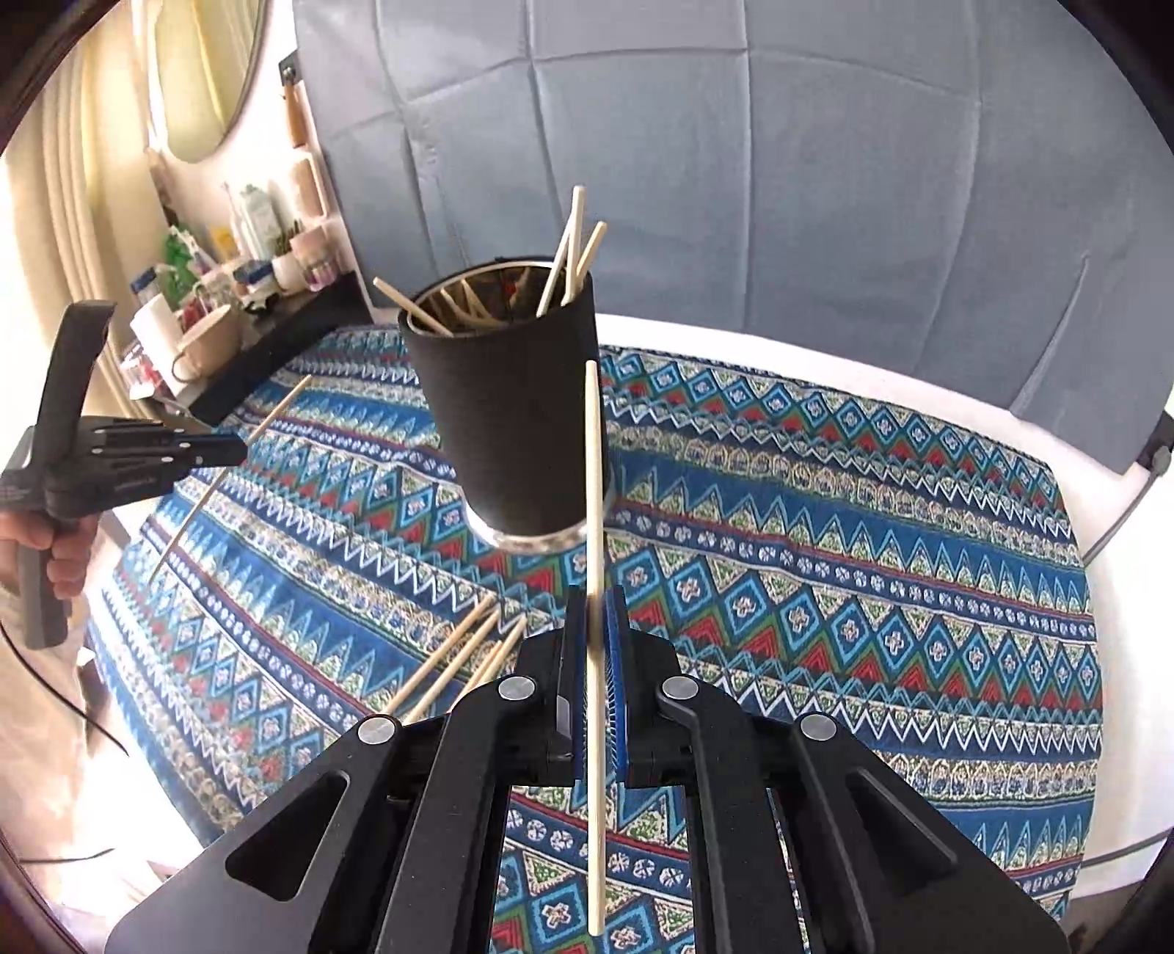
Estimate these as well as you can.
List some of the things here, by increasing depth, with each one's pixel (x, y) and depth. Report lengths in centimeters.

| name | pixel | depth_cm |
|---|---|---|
| black cylindrical container | [506, 403] | 22.0 |
| clear plastic bottle | [258, 210] | 51.3 |

